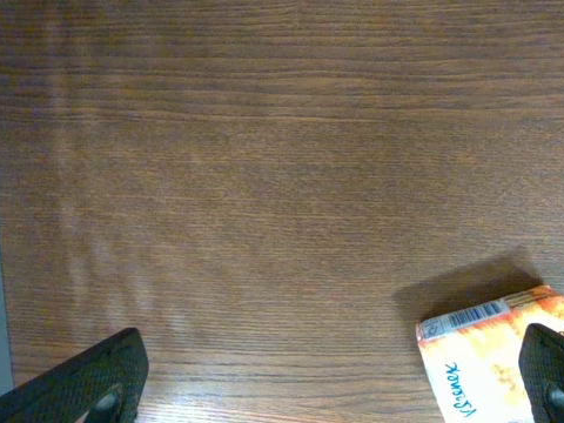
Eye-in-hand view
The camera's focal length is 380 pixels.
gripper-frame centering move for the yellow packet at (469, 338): Right by 2.6 in, down by 2.6 in.
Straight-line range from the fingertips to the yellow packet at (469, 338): 4.6 in.
